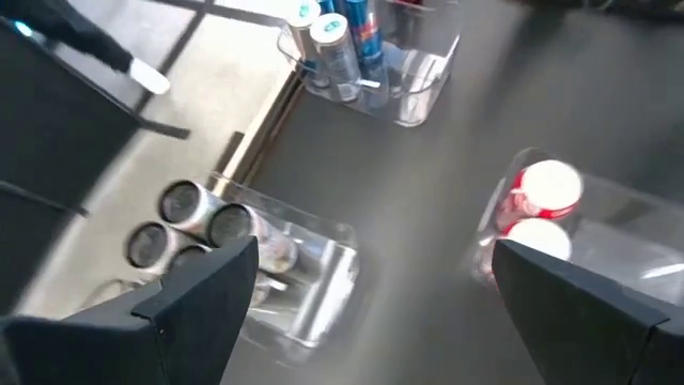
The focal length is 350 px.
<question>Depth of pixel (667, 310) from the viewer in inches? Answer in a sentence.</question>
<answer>From the look of it, pixel (667, 310) is 2.5 in from the camera.</answer>
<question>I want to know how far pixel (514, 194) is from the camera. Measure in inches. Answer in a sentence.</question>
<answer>Pixel (514, 194) is at a depth of 15.2 in.</answer>
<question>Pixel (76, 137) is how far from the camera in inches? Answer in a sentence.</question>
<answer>Measured from the camera, pixel (76, 137) is 60.2 in away.</answer>
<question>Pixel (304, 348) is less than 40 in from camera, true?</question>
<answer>yes</answer>
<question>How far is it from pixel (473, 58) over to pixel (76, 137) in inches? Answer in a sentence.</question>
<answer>In the real scene, pixel (473, 58) and pixel (76, 137) are separated by 67.2 in, point to point.</answer>
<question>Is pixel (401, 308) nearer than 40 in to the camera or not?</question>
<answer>yes</answer>
